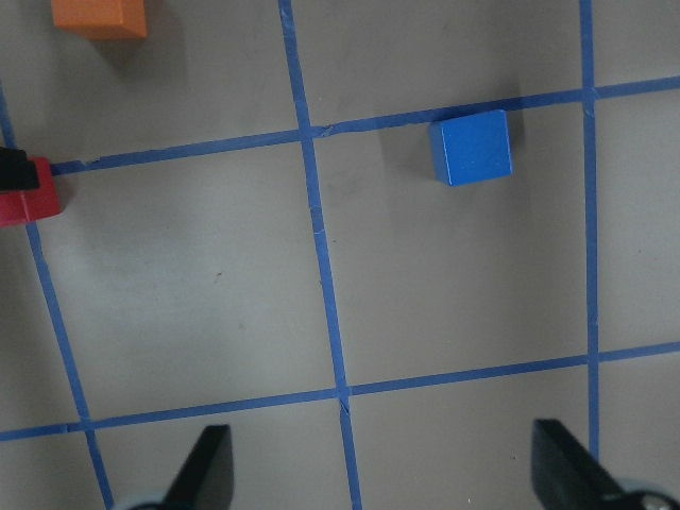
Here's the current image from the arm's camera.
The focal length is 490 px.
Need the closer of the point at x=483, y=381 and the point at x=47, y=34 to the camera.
point at x=47, y=34
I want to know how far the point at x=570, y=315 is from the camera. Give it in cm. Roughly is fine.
45
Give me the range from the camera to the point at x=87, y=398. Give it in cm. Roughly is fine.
46
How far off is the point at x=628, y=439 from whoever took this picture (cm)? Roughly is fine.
48
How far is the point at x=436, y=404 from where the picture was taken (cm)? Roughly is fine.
47
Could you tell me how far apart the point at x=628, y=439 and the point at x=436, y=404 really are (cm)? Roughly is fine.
20
